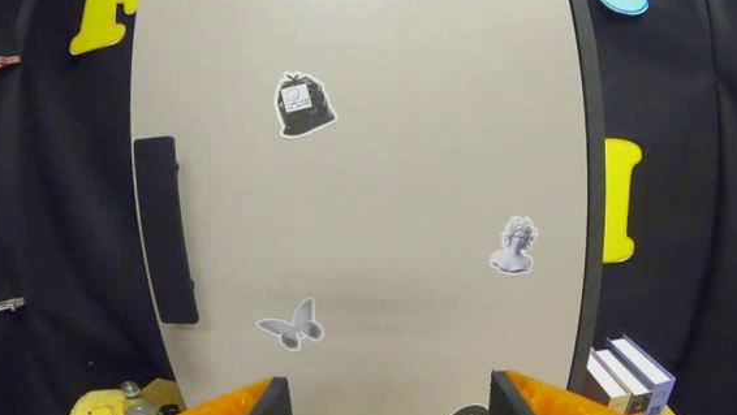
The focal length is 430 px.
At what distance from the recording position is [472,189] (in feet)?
0.998

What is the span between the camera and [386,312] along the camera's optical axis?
0.314 metres

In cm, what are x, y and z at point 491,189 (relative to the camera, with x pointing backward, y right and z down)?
(-30.5, 9.0, -1.5)

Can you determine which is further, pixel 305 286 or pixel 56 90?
pixel 56 90

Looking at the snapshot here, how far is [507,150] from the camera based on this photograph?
302mm

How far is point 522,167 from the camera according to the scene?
30.4 cm

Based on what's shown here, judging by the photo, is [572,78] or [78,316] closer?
[572,78]

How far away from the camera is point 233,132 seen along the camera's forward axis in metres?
0.288

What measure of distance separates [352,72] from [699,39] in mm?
1056

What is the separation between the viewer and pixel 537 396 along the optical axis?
12.0cm

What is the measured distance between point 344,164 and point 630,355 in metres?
0.515

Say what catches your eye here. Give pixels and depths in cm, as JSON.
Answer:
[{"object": "black vertical handle", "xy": [167, 230], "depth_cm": 28.2}, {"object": "tall beige cabinet", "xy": [357, 186], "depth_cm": 29.9}]

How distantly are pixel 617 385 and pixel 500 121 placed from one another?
0.421 metres

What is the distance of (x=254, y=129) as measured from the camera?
289 mm

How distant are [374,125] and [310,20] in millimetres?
102

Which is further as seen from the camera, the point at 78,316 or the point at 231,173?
the point at 78,316

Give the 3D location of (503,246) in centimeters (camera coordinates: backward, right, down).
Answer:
(-31.2, 10.2, 3.4)

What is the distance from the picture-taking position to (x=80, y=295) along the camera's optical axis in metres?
0.879
